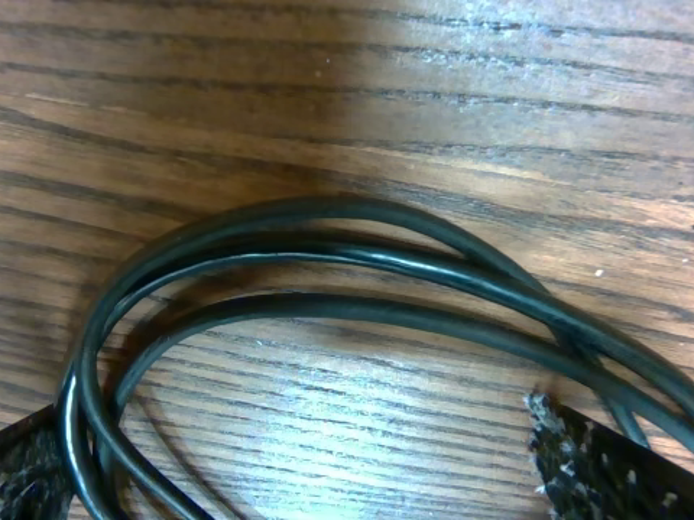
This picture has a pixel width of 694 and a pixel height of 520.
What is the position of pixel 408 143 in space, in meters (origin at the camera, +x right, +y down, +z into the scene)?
(0.009, -0.018, 0.074)

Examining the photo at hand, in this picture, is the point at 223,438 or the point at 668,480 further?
the point at 223,438

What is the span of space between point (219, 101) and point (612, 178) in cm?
6.3

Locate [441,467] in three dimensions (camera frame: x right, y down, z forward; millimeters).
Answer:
(20, 44, 101)

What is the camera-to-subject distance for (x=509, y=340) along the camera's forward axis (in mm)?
87

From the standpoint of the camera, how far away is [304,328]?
8.6 cm

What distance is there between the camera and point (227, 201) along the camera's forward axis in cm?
7.7

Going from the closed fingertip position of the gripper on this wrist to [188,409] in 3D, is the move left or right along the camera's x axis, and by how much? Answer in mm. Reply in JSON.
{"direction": "left", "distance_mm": 24}

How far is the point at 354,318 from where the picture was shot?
8.4 cm

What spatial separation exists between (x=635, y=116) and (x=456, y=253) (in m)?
0.034

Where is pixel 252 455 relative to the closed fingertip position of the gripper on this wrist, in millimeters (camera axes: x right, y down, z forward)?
(-12, 7, 3)

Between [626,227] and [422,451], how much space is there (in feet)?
0.189

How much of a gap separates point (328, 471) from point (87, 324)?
5.8 cm

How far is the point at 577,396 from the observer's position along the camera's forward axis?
3.74 inches

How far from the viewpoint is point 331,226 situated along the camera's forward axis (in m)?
0.079

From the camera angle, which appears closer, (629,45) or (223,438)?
(629,45)

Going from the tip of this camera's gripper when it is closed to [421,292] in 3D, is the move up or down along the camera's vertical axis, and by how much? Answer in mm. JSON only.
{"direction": "up", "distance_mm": 28}

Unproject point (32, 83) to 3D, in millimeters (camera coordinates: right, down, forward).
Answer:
(-48, -27, 68)

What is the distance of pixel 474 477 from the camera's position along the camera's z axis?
0.102m

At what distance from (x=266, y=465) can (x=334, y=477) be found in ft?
0.049

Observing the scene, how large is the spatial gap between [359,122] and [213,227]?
2.9 centimetres

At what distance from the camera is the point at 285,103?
7.1 centimetres

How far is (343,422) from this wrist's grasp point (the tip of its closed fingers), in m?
0.007

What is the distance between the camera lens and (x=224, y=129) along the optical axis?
0.238 feet
